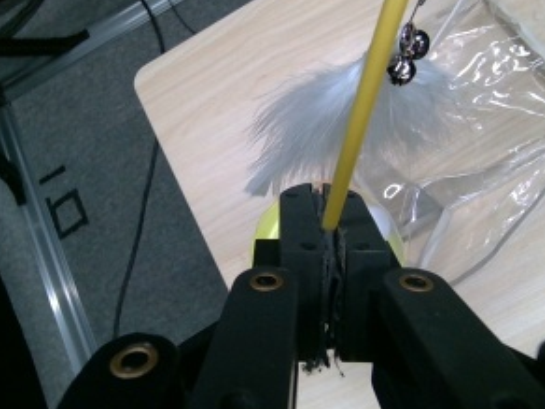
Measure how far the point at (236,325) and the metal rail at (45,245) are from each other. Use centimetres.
Approximately 138.1 cm.

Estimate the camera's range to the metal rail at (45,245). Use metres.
Approximately 1.256 m.

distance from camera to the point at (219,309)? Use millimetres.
Approximately 1128 mm.

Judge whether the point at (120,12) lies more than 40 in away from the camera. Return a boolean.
True

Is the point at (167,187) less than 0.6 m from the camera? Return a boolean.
False

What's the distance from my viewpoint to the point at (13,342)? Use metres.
Approximately 1.127 m.

